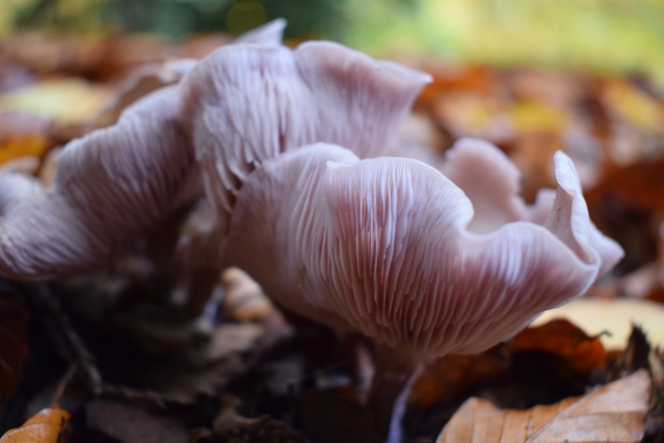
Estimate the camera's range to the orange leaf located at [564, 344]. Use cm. Maybe 19.5 cm.
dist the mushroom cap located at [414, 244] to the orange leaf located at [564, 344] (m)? About 0.072 m.
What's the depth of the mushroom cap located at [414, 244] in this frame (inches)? It's 5.9 in away.
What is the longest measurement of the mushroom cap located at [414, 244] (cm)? 8.5 cm or so.
